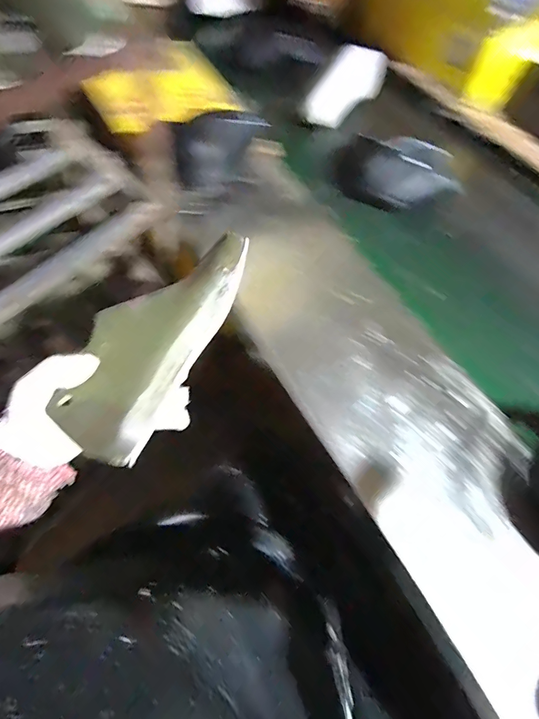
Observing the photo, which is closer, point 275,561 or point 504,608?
point 504,608

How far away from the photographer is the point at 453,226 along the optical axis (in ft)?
2.299

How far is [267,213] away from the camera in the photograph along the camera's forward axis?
27.79 inches

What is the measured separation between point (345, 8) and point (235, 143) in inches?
28.09

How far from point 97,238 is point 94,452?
0.355m

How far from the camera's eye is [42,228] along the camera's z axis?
0.581m

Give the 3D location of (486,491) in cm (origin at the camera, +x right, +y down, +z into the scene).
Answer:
(24.2, 14.7, 45.1)

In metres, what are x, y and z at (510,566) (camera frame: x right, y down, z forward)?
(0.240, 0.206, 0.407)

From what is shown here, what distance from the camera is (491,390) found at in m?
0.696

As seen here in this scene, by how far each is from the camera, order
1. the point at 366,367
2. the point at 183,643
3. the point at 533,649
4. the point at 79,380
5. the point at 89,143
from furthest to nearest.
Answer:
the point at 89,143, the point at 366,367, the point at 533,649, the point at 79,380, the point at 183,643

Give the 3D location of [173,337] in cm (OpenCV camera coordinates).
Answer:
(-8.6, -1.9, 35.2)

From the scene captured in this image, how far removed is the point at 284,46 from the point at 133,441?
1218 mm

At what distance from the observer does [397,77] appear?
89.6cm

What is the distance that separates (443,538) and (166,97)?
0.860 meters

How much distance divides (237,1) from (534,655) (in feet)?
4.592

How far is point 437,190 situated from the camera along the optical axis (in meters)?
0.673

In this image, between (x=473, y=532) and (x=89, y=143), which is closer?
(x=473, y=532)

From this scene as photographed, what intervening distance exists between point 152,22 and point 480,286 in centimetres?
88.1

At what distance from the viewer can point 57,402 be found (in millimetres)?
329

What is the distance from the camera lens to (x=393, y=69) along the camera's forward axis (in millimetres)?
875

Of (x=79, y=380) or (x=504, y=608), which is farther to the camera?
(x=504, y=608)

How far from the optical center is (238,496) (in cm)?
58.2

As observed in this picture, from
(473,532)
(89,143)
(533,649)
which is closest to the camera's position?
(533,649)
